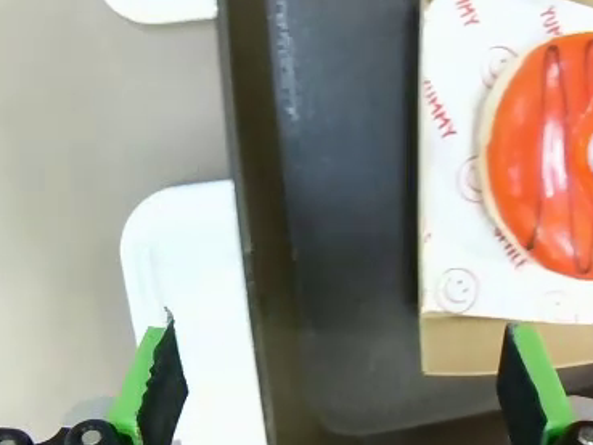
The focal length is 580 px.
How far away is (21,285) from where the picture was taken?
404 mm

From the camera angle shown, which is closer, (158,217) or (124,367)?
(158,217)

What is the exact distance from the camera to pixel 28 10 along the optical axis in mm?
375

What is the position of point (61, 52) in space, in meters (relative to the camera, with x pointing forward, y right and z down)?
(0.382, -0.170, -0.119)

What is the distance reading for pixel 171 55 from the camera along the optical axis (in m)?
0.389

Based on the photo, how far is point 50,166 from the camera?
0.394 metres

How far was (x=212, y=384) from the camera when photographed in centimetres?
42.0

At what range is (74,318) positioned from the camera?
0.411 m

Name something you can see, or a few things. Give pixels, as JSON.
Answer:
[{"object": "dark tray", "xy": [328, 102]}, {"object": "red-glazed donut", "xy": [588, 177]}]

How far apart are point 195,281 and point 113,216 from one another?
75 mm

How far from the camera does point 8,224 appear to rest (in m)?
0.397

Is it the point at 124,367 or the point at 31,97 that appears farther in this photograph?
the point at 124,367

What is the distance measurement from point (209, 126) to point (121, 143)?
0.064 meters

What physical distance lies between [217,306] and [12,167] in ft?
0.598

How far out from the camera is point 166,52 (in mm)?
388

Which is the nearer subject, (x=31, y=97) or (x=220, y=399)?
(x=31, y=97)

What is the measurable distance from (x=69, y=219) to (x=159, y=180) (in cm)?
7.4

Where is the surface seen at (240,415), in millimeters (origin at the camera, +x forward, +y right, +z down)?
(425, -44, 147)
